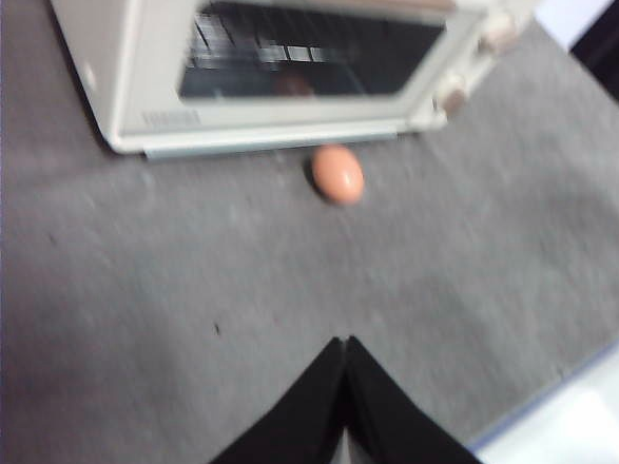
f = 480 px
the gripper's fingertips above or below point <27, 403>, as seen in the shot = Above.
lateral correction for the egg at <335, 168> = 10 mm to the left.
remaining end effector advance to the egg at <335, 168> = 321 mm.
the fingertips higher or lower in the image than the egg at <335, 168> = Lower.
